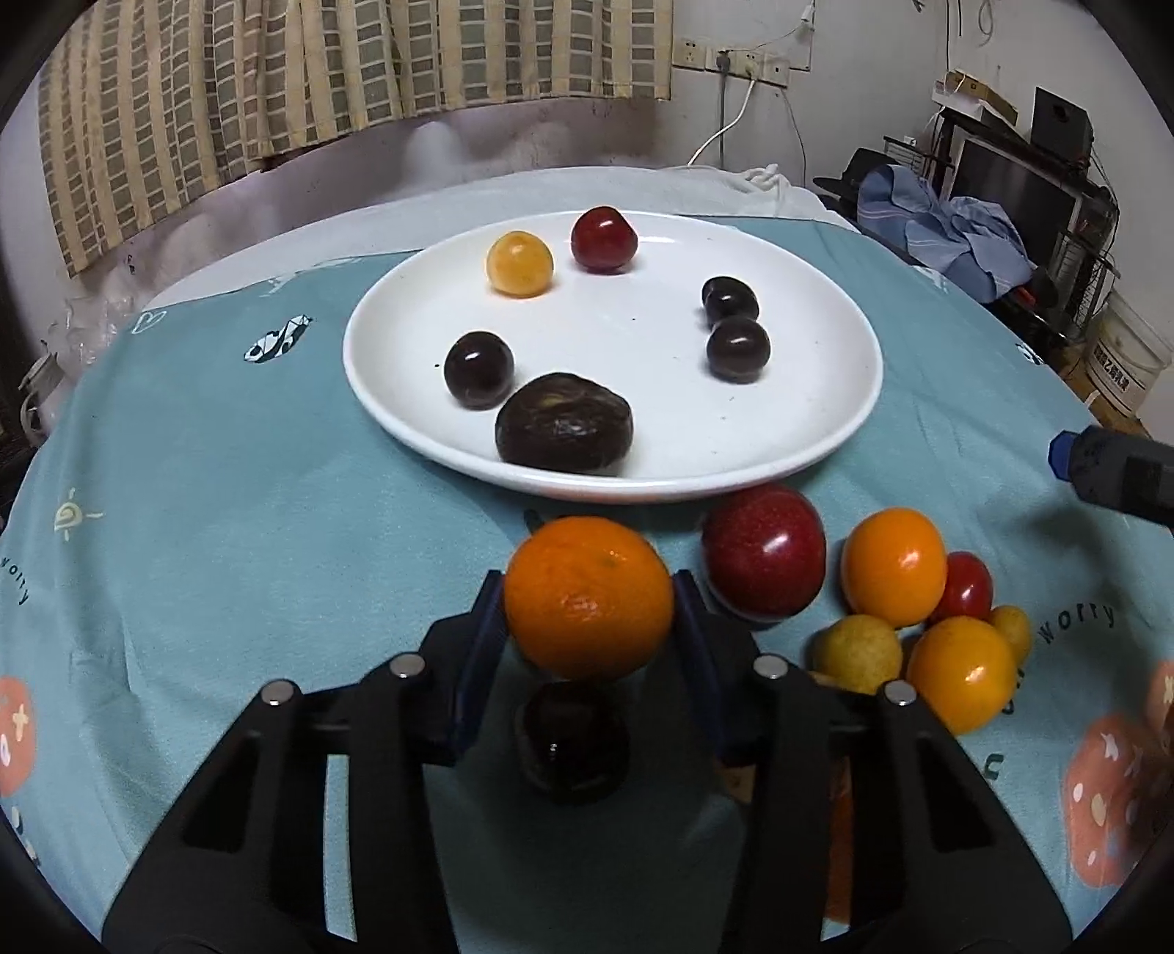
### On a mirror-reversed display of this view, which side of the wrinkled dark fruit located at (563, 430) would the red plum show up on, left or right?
Left

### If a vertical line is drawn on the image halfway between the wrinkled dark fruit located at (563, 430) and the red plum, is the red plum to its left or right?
Right

